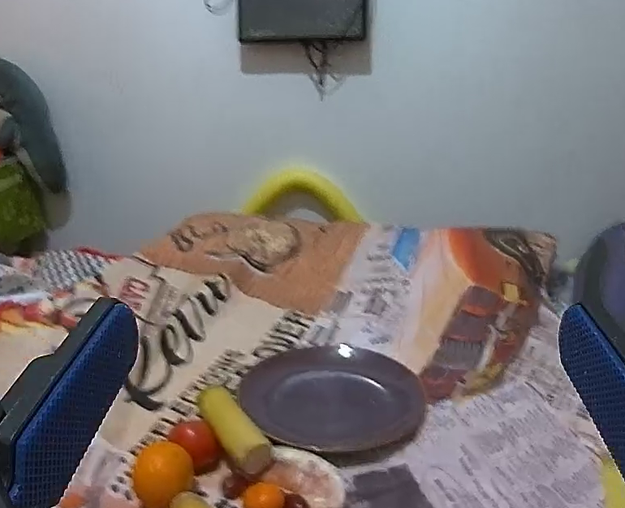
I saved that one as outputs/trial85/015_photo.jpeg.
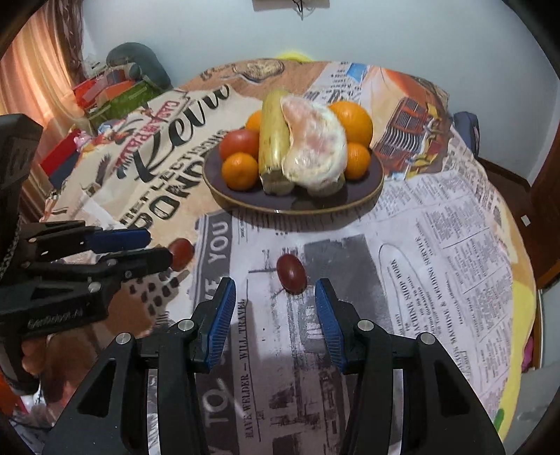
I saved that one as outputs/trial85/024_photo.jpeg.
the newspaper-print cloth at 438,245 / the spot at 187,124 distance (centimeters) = 39.1
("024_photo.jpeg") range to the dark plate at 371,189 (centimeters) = 18.0
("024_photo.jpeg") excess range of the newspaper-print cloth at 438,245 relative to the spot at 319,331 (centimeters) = 2.1
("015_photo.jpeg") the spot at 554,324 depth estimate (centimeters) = 64.8
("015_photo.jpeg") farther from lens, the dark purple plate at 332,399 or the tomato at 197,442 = dark purple plate
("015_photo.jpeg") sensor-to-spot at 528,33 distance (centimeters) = 134.3
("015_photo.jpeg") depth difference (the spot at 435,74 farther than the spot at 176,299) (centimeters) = 72.5
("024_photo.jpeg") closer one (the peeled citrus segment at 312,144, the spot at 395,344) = spot at 395,344
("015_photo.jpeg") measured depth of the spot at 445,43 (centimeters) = 139.5
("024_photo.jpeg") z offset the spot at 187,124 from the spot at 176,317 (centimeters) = 17.8
